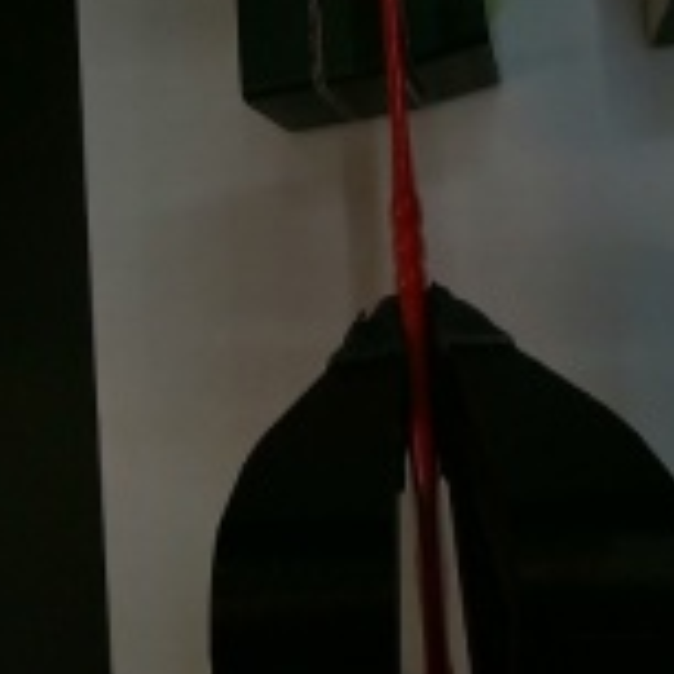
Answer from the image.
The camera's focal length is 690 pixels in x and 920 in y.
Question: Let me know the depth of pixel [99, 508]. Measure in mm. Answer in JSON.
Answer: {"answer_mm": 244}

Question: Tell me how far into the scene pixel [19, 389] sits, measured from the camera. Measure in mm. Answer in JSON.
Answer: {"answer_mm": 254}

Question: Find the real distance, not the image one, between pixel [632, 539] and pixel [504, 103]. Measure in mm. Answer in JSON.
Answer: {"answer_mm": 143}

Question: Of pixel [33, 248] and pixel [632, 539], which lies nearer to the camera? Answer in JSON.
Answer: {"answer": "pixel [632, 539]"}

Question: Estimate the camera's range to pixel [2, 332]. Measure in mm. Answer in JSON.
Answer: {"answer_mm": 256}

Question: How far back from the lens is pixel [504, 103] in mm? Answer in JSON.
Answer: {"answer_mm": 197}

Question: Depth of pixel [451, 169] from the viewer in mm? Answer in JSON.
Answer: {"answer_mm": 203}

Question: I need the actual distance from pixel [2, 332] to pixel [19, 389], not the on-screen one. Measure in mm. Answer in JSON.
Answer: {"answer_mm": 17}

